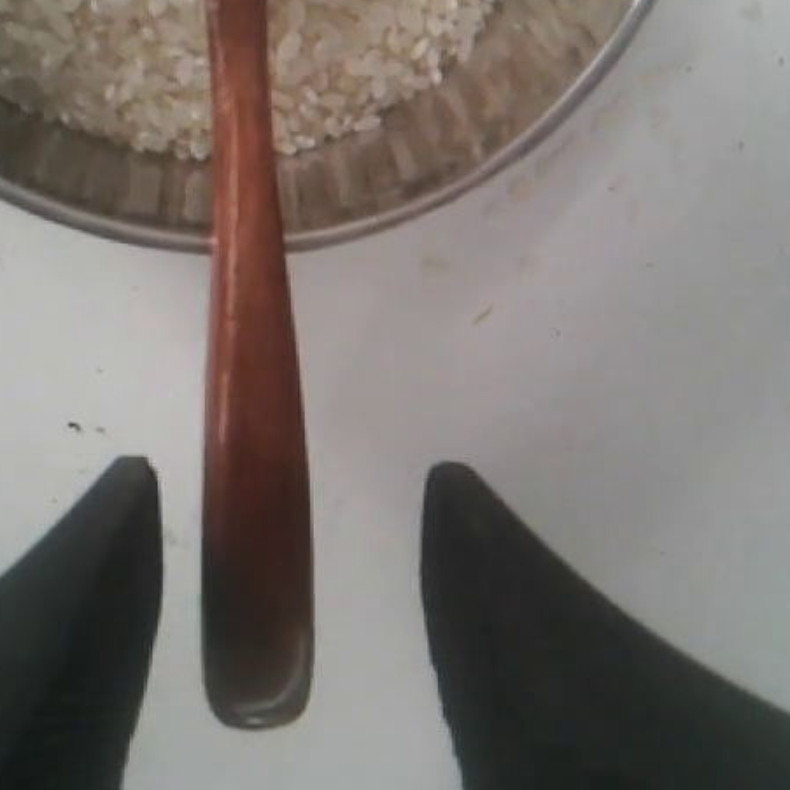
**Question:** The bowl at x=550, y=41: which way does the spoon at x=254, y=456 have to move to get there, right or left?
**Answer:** right

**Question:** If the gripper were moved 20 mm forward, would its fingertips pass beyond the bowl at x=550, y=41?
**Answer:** nope

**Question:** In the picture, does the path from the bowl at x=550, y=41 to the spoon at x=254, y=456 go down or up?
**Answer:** down

